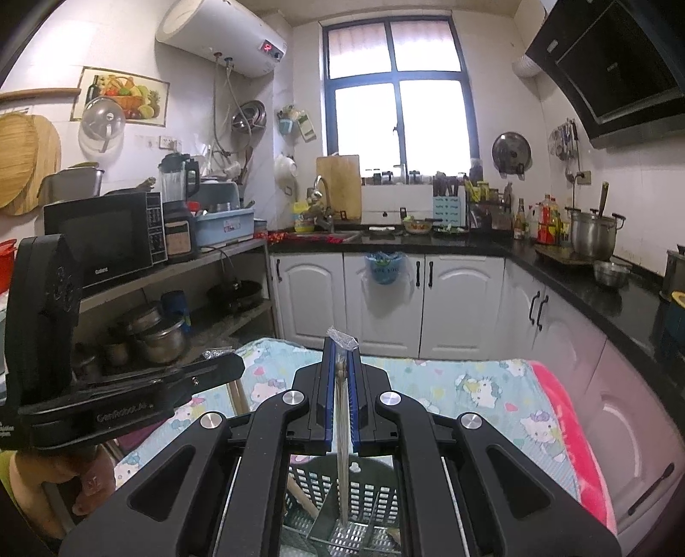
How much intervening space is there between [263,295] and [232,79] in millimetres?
1478

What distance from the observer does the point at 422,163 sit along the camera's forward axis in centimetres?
166.9

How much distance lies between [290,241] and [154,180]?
802 millimetres

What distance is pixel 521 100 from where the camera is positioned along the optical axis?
1191mm

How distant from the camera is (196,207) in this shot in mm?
1047

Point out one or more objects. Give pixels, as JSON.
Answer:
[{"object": "thin wrapped packet", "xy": [341, 428]}]

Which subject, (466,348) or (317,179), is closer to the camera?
(466,348)

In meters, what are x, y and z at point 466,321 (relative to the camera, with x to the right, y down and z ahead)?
(0.643, 0.206, 1.231)

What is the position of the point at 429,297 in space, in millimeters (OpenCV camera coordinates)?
(440, 78, 1256)

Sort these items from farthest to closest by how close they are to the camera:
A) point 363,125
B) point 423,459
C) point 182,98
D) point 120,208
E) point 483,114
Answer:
point 363,125 > point 483,114 > point 182,98 > point 120,208 > point 423,459

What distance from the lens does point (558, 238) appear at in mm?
1046

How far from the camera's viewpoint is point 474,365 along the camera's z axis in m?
0.54

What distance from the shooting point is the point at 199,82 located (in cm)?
108.0

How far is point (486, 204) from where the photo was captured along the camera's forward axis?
142.9cm

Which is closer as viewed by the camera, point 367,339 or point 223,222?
point 223,222

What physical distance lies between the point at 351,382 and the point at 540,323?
918mm

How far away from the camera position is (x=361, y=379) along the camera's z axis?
0.302ft

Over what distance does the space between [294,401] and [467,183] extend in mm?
1764
